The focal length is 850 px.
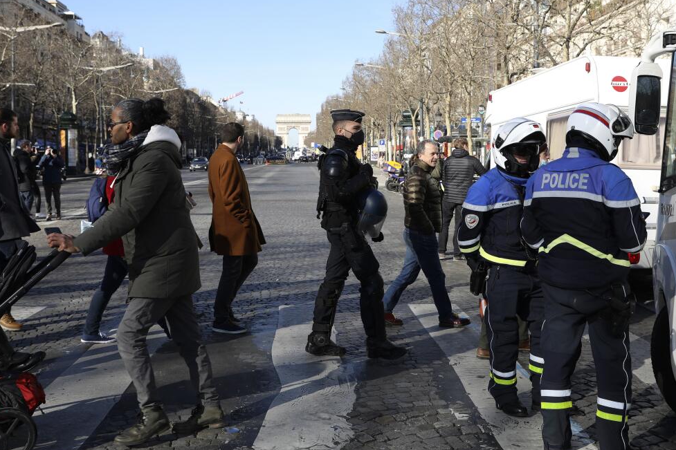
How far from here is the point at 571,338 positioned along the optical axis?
416cm

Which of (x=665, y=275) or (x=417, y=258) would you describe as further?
(x=417, y=258)

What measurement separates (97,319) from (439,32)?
35724 millimetres

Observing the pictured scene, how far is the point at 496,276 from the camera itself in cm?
495

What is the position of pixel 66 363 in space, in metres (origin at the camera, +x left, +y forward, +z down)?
(1.99, 6.25, 1.02)

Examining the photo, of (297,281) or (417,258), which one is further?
(297,281)

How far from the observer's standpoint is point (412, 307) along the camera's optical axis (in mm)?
8436

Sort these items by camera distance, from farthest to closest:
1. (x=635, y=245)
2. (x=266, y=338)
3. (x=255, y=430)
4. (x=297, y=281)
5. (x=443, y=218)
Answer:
1. (x=443, y=218)
2. (x=297, y=281)
3. (x=266, y=338)
4. (x=255, y=430)
5. (x=635, y=245)

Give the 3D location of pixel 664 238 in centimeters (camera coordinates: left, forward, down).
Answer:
(-191, 493, 8)

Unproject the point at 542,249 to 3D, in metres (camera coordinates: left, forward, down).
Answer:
(-1.03, 4.26, 0.13)

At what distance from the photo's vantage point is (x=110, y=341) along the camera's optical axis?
6.93m

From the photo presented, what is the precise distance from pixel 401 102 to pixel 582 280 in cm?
6364

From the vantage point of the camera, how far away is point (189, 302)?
475 centimetres

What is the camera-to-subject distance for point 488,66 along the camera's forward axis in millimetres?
34707

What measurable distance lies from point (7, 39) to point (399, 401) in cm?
4767

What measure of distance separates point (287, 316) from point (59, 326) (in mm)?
2039

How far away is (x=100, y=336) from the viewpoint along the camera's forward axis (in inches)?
273

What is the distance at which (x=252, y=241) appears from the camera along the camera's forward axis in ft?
23.8

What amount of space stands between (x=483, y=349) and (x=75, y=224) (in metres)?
13.7

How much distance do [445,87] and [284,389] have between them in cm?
4197

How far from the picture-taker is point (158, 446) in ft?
14.7

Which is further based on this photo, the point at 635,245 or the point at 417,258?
the point at 417,258

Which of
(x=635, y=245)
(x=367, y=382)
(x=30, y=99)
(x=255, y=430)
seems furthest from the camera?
(x=30, y=99)
